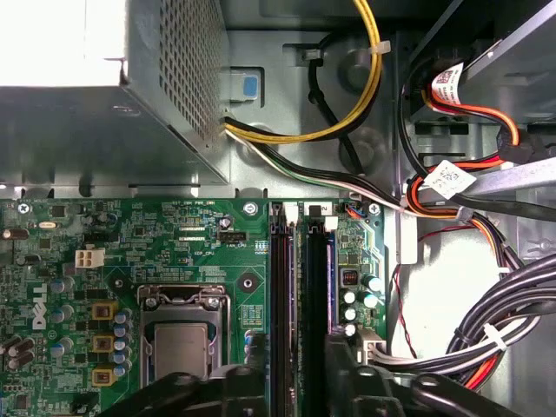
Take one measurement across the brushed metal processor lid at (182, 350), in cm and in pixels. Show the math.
Physical size ≈ 3.0 cm
Edge pixels: (154, 352), (207, 349)
Apparent size = sqrt((207 - 154)^2 + (352 - 349)^2) = 53 px
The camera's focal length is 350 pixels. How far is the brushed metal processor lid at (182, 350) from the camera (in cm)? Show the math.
Depth = focal length * physical size / apparent size = 350 * 3.0 / 53 = 19.8 cm
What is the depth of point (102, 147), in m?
0.112
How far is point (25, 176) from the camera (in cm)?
17.6
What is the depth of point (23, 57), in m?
0.062
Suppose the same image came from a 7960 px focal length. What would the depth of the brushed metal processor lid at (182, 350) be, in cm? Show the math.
Depth = focal length * physical size / apparent size = 7960 * 3.0 / 53 = 450.6 cm
